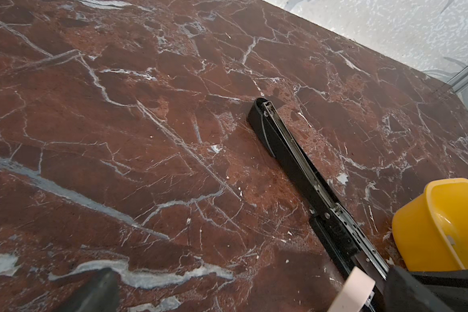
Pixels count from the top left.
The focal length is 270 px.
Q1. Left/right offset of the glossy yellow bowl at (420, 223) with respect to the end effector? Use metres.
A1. 0.189 metres to the right

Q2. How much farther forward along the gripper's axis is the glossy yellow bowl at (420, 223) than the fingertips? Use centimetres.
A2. 15.6 centimetres

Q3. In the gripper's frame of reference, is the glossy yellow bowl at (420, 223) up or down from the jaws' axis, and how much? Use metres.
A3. 0.130 metres down

